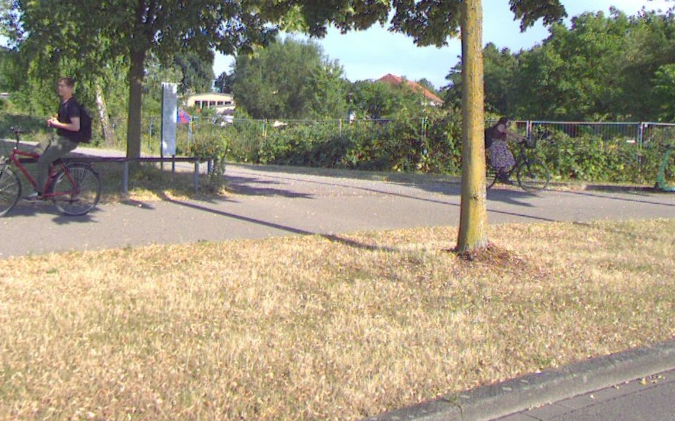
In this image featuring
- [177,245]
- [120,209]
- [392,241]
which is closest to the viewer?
[177,245]

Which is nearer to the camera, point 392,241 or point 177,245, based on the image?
point 177,245

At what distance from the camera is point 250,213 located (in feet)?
36.9

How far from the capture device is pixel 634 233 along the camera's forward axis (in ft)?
37.8

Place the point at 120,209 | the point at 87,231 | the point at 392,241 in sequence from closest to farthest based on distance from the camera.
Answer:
1. the point at 87,231
2. the point at 392,241
3. the point at 120,209

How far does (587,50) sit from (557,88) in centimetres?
387

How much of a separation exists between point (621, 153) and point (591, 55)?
3604 cm

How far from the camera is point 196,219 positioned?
10.4 m

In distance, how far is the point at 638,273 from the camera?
8090 mm

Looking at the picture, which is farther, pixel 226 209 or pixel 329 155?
pixel 329 155

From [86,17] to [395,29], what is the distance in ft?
24.2

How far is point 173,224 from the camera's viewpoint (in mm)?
9852

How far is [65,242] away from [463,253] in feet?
14.1

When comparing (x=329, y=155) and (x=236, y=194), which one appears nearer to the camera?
(x=236, y=194)

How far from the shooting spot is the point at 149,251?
26.1ft

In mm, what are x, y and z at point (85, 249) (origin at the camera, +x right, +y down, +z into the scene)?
(-2672, 406, 7820)

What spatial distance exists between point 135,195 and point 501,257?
21.8ft

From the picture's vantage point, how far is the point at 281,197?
13425 mm

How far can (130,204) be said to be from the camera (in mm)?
11335

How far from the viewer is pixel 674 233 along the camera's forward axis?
11719 mm

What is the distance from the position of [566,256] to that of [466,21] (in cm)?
275

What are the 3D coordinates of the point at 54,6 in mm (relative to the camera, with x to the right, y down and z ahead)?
(-5244, -3630, 13291)

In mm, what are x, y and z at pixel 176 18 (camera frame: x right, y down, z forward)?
(-2784, -3195, 12674)
